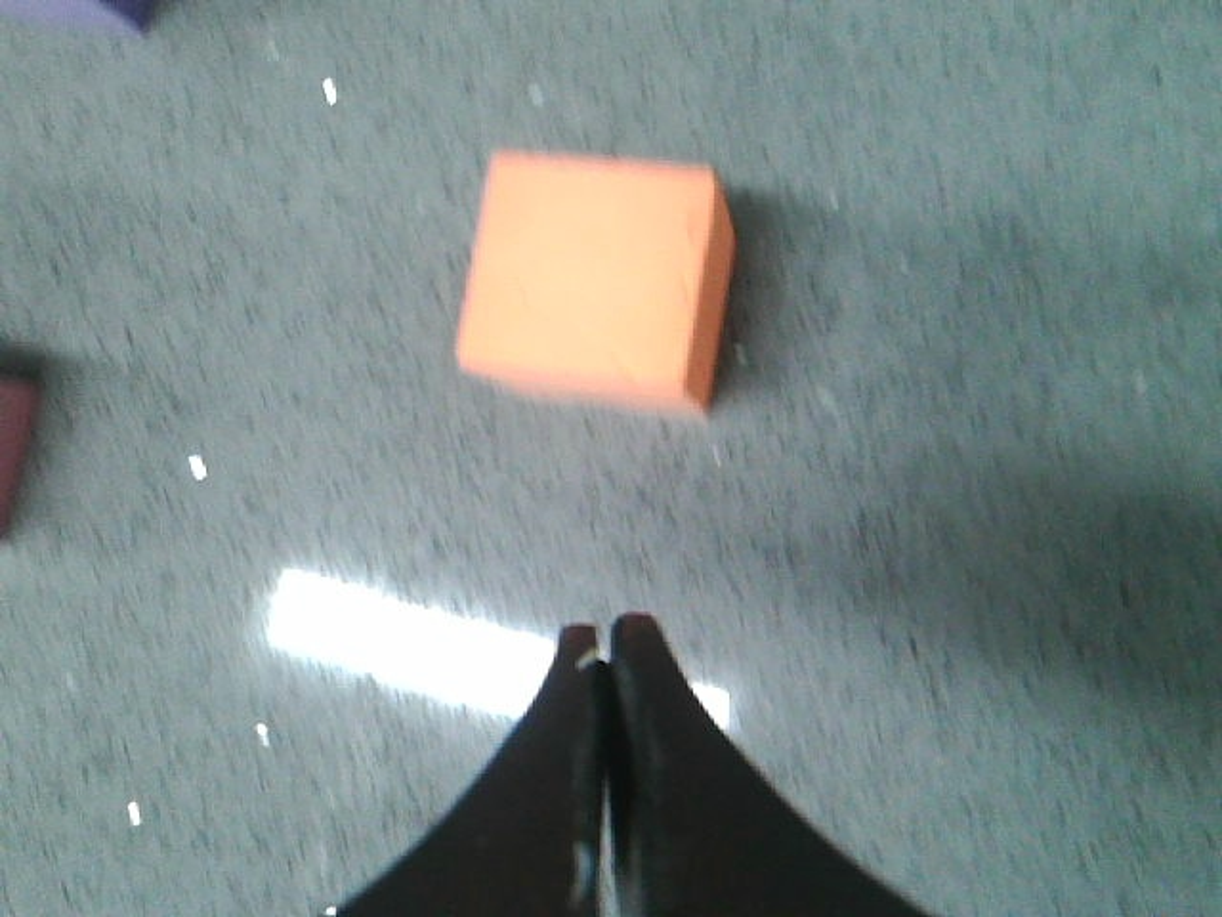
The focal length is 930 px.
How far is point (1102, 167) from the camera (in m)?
0.276
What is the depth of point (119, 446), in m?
0.321
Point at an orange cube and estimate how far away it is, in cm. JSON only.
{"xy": [596, 281], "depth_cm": 24.1}
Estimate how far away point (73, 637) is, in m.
0.316
